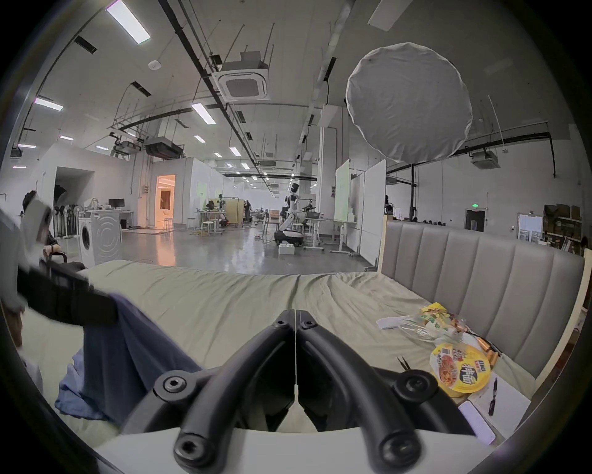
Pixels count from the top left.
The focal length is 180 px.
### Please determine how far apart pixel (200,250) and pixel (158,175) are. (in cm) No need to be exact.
531

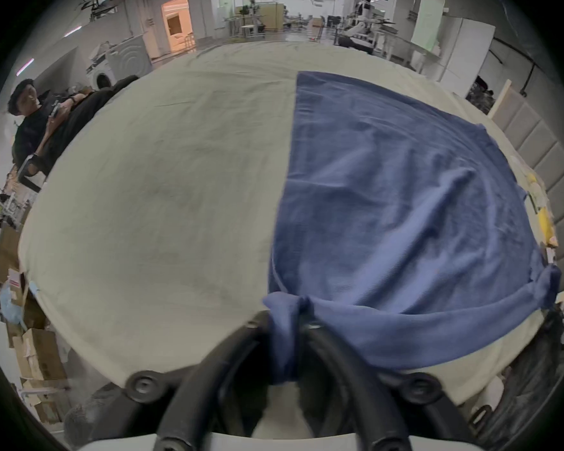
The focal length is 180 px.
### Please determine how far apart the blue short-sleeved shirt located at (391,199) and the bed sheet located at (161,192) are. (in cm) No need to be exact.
22

